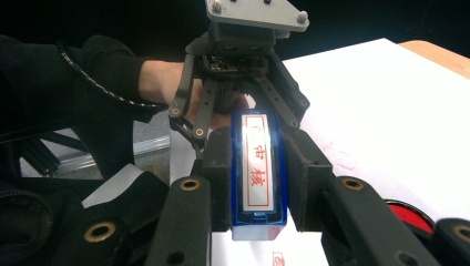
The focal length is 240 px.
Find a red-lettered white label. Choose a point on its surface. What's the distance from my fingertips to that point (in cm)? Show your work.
Where the fingertips would meet: pixel (253, 146), depth ~ 11.2 cm
Red-lettered white label: pixel (256, 170), depth ~ 8.6 cm
Ahead = object depth - fingertip depth = 8.6 - 11.2 = -2.6 cm
Right of the fingertips ~ -0.1 cm
Down from the fingertips ~ 0.7 cm
Distance = sqrt(ahead**2 + right**2 + down**2) = sqrt((-2.6)**2 + (-0.1)**2 + 0.7**2) = 2.7 cm
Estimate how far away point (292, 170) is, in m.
0.084
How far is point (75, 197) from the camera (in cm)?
36.2
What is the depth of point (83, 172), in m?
1.428
